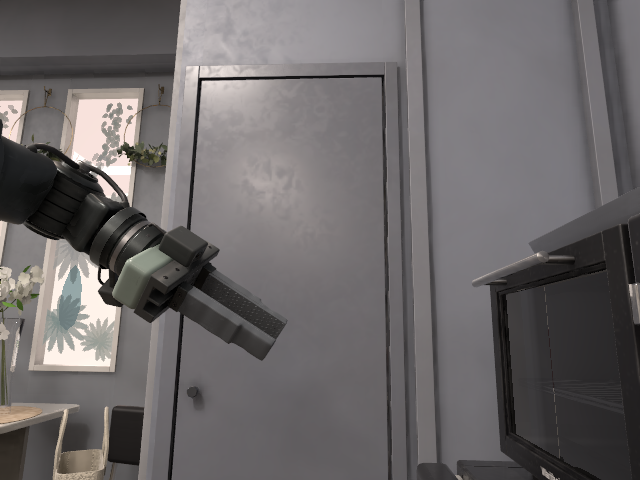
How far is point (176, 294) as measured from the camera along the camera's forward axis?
432 mm

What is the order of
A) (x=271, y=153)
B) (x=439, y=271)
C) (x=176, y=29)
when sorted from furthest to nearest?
(x=176, y=29) > (x=271, y=153) > (x=439, y=271)

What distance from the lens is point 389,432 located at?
2.847 feet

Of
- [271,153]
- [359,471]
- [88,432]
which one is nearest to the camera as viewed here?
[359,471]

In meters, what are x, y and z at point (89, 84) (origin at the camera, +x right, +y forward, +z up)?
(-1.163, 2.261, 0.785)

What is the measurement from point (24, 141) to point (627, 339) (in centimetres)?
258.1

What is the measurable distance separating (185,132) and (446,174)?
581 mm

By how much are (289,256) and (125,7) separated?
1.910 m

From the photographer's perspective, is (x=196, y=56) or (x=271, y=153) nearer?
(x=271, y=153)

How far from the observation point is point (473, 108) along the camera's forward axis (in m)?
0.987

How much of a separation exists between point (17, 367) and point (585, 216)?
2291 millimetres

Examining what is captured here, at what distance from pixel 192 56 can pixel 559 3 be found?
85.7cm

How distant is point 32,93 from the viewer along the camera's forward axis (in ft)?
7.442

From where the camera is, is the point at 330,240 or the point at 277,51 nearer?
the point at 330,240

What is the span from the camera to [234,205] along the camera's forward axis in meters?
0.958

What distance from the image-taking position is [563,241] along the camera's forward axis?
0.538 meters

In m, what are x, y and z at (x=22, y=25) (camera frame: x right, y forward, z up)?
(-1.446, 2.178, 1.042)

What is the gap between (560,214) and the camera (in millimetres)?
928

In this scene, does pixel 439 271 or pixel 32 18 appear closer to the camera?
pixel 439 271

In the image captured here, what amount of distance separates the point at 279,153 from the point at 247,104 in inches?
5.53

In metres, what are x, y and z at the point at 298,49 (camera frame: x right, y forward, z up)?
(-0.050, 1.041, 0.443)

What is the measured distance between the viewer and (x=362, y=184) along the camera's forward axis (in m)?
0.952

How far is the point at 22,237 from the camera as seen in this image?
211.1cm
